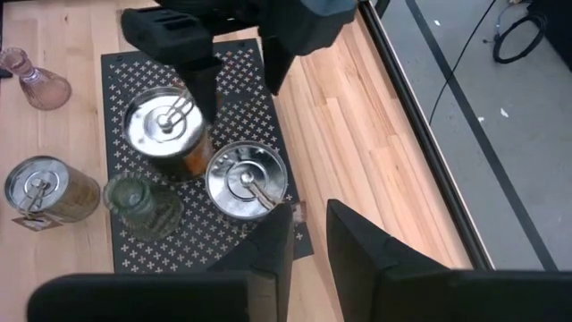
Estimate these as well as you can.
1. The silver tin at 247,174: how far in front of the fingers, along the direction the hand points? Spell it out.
Sixteen centimetres.
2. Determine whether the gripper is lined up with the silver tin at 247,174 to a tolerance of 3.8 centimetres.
Nope.
